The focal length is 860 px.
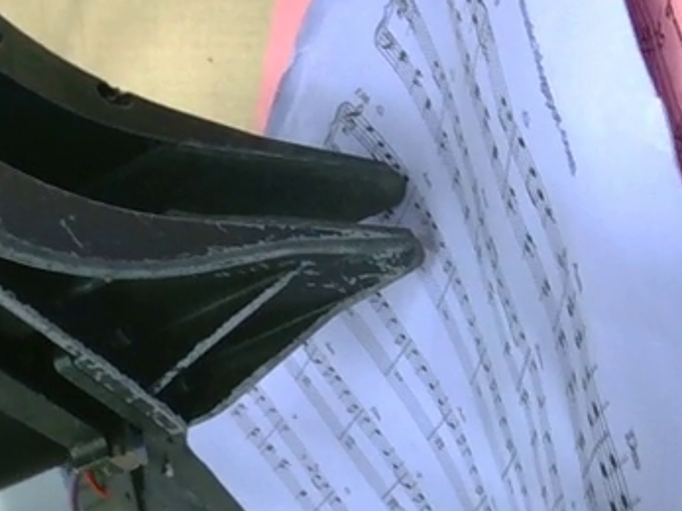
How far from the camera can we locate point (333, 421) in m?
0.303

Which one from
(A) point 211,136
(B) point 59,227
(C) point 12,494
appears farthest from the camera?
(C) point 12,494

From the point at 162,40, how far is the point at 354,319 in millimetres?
133

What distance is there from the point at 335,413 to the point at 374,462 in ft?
0.076

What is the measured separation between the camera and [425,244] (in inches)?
9.59

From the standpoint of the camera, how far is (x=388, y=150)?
0.245 metres

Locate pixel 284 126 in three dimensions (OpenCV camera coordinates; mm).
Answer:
(-18, -41, 280)

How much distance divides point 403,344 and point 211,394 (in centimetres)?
6.9

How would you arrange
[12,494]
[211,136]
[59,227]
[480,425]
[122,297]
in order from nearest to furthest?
[59,227] < [122,297] < [211,136] < [480,425] < [12,494]

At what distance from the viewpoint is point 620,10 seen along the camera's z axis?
0.561ft

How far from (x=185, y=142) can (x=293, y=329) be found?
0.055 metres

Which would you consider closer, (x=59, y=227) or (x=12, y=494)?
(x=59, y=227)

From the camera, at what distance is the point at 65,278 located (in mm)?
184

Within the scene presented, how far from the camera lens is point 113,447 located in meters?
0.212

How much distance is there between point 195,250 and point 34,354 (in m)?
0.043

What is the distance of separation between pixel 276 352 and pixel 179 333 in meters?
0.030

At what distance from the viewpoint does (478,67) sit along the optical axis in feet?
0.678

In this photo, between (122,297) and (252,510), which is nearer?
(122,297)

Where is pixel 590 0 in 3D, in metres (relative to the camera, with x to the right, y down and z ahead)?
(0.051, -0.051, 0.177)

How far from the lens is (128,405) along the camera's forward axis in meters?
0.207

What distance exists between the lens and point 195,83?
12.59 inches

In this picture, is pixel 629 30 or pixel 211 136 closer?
pixel 629 30

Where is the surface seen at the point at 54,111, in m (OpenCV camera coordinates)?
(-0.065, -0.032, 0.198)
